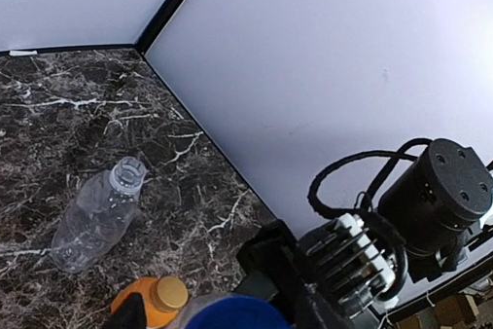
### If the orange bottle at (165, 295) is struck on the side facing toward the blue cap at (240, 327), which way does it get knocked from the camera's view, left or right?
Left.

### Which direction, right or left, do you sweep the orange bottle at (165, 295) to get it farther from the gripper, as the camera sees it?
Left.

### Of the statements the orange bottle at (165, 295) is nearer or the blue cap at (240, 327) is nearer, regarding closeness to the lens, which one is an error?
The orange bottle is nearer.

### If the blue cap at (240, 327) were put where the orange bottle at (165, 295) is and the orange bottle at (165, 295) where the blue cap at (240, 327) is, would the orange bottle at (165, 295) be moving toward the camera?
Yes.

